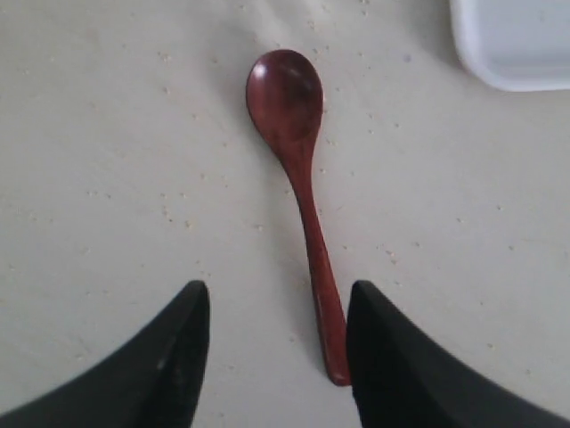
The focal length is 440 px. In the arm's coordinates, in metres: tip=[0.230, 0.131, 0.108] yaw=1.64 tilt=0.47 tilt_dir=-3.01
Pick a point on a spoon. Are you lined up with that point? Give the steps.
Spoon: at (283, 91)
Spot straight below the gripper: (284, 277)
Gap right in the image ≈ -0.002 m
Gap up in the image ≈ 0.101 m
Image right, in the arm's axes = (cos(yaw), sin(yaw)) = (cos(1.64), sin(1.64)) = (-0.069, 0.998)
Image up, in the arm's axes = (-sin(yaw), cos(yaw)) = (-0.998, -0.069)
Move = gap right × image right + gap up × image up = -0.002 × (-0.069, 0.998) + 0.101 × (-0.998, -0.069) = (-0.101, -0.009) m
Target = tip + move = (0.230, 0.131) + (-0.101, -0.009) = (0.129, 0.122) m
Length of the move = √((-0.101)² + (-0.009)²) = 0.101 m
Lined up (within 0.02 m)? 0.101 ≥ 0.02, so no
